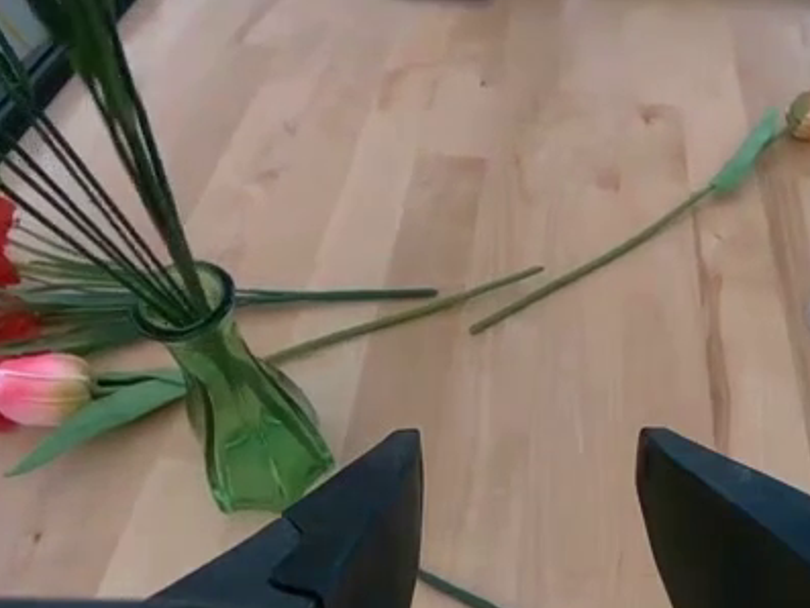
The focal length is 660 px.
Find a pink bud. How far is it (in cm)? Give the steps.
Position in the image: (37, 386)
Endpoints: (37, 356), (37, 425)
Apparent size = 425 - 356 = 69 px
True size ~ 3.4 cm
Distance from the camera = focal length * true size / apparent size = 660 * 3.4 / 69 = 32.5 cm
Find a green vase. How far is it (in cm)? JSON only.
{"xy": [268, 458], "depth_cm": 30.8}
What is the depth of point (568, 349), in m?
0.370
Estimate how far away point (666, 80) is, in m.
0.527
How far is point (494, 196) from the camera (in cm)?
44.7
